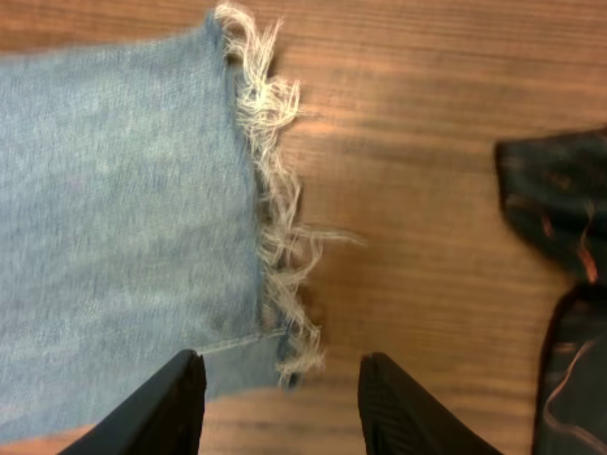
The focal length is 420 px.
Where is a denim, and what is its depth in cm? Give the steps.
Pixel: (65, 265)
Opposite edges: (23, 56), (82, 424)
Apparent span = sqrt((82 - 23)^2 + (424 - 56)^2) = 373 px
Actual span ≈ 14.9 cm
Distance from the camera = focal length * actual span / apparent span = 420 * 14.9 / 373 = 16.8 cm
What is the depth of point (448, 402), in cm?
15.8
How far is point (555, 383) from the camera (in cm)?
15.0
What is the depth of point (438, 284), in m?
0.15
